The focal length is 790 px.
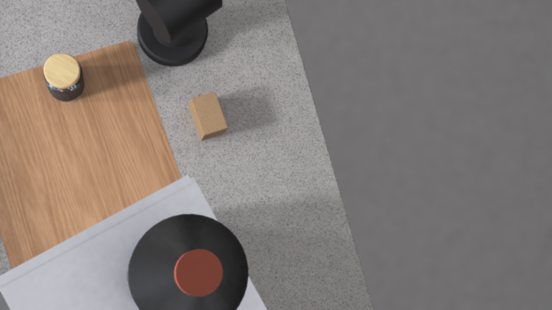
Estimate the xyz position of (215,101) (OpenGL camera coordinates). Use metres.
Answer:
(-0.108, 0.094, -1.406)

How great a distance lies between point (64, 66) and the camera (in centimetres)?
131.7

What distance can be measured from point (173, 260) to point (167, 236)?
1.27 inches

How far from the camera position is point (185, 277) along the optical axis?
0.504 metres

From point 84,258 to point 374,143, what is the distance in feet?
5.621

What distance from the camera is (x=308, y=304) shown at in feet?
4.730

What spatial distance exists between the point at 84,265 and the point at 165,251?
27.7 centimetres

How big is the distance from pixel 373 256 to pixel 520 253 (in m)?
0.475

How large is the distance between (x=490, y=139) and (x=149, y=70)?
1.393 m

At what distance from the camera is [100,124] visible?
142.0cm

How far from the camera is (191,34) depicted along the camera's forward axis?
1.415 m

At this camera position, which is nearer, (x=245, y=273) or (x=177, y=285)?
(x=177, y=285)

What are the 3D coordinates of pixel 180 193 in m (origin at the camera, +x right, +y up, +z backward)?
(-0.099, -0.040, -0.822)

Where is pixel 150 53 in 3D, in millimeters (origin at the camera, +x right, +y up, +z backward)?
(-226, 183, -1425)

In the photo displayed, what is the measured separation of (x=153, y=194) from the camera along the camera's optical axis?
0.817m

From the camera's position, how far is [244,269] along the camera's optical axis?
582mm

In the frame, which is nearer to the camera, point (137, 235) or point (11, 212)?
point (137, 235)

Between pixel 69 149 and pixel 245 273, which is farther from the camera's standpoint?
pixel 69 149

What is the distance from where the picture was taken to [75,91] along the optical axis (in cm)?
136.2

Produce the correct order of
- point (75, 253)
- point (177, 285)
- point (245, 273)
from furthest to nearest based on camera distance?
1. point (75, 253)
2. point (245, 273)
3. point (177, 285)

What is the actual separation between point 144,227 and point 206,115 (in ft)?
1.989

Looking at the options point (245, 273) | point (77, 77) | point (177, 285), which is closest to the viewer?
point (177, 285)

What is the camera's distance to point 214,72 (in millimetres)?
1475
